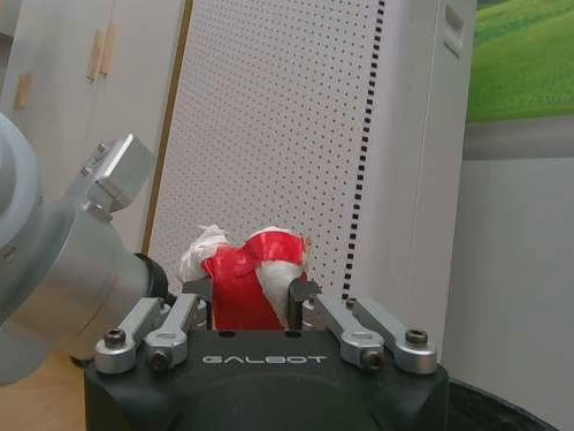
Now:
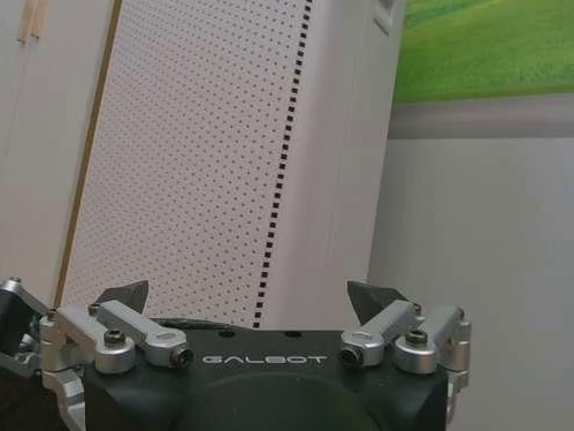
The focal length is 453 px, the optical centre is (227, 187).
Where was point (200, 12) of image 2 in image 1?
[266, 45]
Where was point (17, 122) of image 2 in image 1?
[89, 155]
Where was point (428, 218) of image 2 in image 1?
[508, 242]
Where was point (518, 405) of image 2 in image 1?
out of view
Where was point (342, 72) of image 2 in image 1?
[414, 98]
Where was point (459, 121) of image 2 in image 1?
[538, 140]
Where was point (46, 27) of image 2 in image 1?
[114, 64]
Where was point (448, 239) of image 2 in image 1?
[532, 264]
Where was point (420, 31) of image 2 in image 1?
[489, 48]
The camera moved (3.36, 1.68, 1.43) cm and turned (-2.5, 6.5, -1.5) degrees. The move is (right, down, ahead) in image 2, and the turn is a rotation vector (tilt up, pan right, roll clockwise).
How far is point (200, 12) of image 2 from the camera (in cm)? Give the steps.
Match in image 1: (266, 45)
Lens distortion: small
Without the rotation = (266, 45) rotated by (2.5, -6.5, 1.5) degrees = (219, 24)
Shift in x = 219 - 200 = 19 px
Pixels from centre = 219 - 227 = -8 px
Depth = (focal length × move right - pixels from centre × move ahead) / shift = (453 × 3.36 - (-8) × 1.43) / 19 = (1522.08 - (-11.44)) / 19 = 1533.52 / 19 = 80.7 cm
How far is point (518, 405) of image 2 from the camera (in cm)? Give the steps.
Match in image 1: out of view, so can't triangulate
Depth ≈ 79.1 cm
